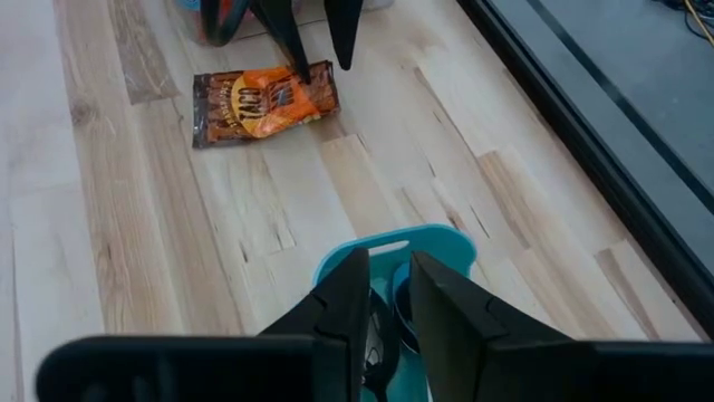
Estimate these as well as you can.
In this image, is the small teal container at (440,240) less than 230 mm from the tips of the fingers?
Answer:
yep
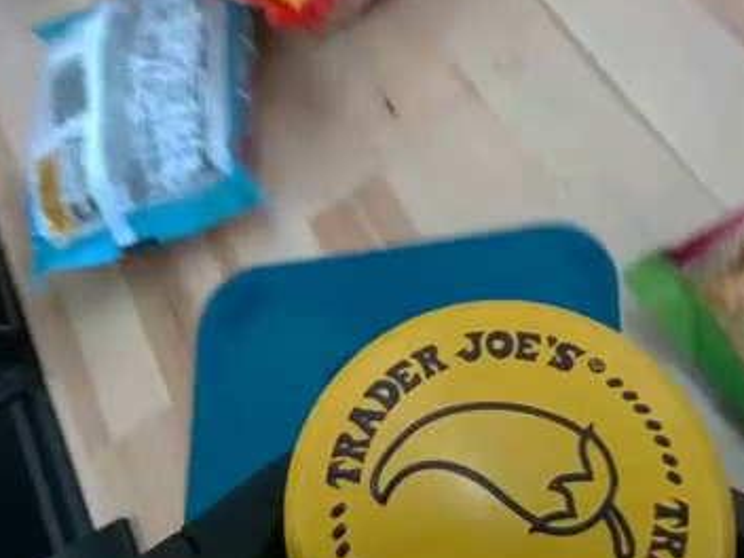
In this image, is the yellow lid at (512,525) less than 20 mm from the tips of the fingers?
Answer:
nope
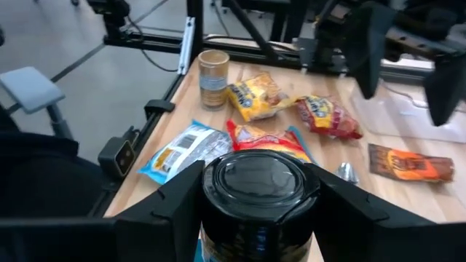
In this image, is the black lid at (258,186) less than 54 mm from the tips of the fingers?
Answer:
yep
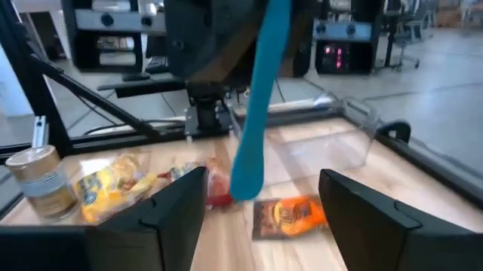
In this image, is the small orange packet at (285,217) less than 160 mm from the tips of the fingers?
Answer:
nope
